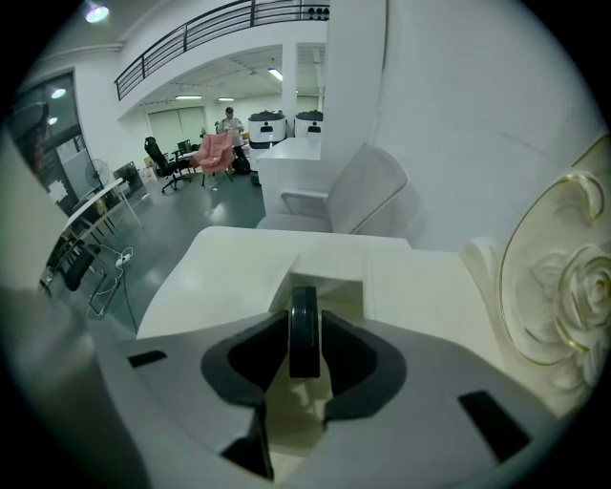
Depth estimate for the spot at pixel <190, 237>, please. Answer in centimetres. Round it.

140 cm

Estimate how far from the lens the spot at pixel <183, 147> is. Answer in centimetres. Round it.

422 cm

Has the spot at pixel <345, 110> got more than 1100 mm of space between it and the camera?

No

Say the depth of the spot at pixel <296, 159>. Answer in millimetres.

702 mm

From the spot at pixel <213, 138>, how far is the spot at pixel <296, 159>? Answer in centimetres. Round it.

265 cm

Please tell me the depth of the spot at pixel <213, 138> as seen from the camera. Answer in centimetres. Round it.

210 cm

